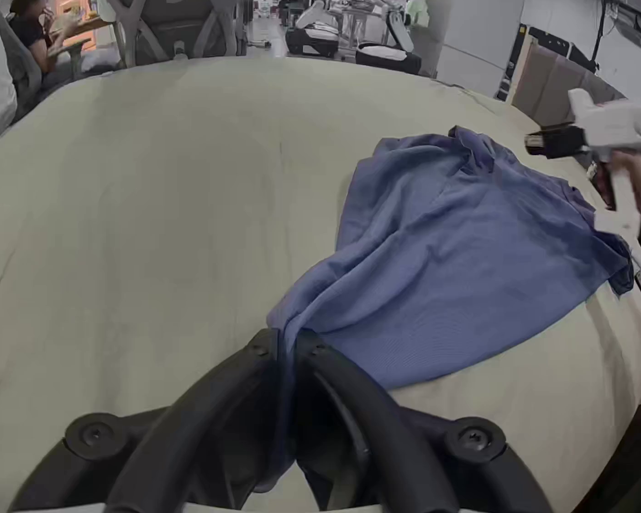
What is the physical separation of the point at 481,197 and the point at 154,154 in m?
0.430

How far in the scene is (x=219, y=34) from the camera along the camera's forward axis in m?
0.673

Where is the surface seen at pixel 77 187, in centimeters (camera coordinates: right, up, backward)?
(-30.5, 7.7, -22.1)

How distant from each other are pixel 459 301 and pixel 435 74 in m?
3.238

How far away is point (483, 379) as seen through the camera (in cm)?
18.0

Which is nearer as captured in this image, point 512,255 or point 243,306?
point 243,306

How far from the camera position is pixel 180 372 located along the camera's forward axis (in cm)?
14.6

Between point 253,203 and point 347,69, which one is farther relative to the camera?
point 347,69

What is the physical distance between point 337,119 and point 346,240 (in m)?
0.283

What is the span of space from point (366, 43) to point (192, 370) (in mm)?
3171

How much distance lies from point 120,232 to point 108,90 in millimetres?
612

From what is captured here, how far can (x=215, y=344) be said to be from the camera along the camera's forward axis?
0.538 feet

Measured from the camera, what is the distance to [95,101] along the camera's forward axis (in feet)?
1.284

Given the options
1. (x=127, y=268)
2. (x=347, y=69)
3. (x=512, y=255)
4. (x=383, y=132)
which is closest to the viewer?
(x=127, y=268)

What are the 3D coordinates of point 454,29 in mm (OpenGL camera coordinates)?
(1601, 2361, -1857)

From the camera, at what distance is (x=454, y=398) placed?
171 mm

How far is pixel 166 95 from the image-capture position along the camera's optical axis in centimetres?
41.5

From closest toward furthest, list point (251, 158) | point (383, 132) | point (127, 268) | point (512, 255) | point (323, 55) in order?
point (127, 268)
point (512, 255)
point (251, 158)
point (383, 132)
point (323, 55)

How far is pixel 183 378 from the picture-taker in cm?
14.5

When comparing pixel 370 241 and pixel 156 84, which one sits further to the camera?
pixel 156 84

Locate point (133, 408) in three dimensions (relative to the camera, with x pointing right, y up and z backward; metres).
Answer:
(-0.115, -0.106, -0.123)

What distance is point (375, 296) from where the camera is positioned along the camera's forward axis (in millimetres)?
191

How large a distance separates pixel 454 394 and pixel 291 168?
28.6 cm
